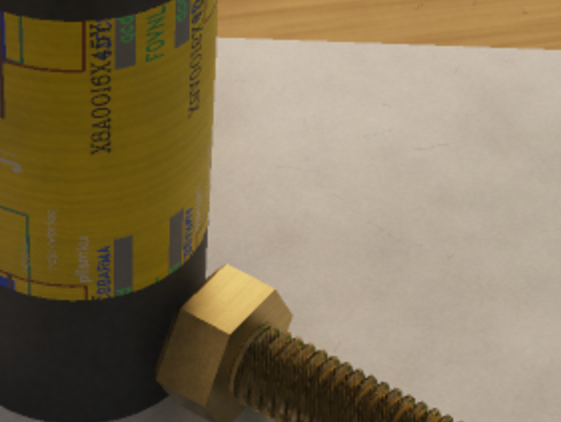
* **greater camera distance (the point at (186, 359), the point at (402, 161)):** the point at (402, 161)
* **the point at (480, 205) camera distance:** 0.54 m
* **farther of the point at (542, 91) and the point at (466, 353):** the point at (542, 91)
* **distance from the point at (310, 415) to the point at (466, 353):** 0.06 m
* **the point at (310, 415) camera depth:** 0.45 m
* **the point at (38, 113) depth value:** 0.41 m
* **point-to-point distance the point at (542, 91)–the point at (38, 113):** 0.20 m
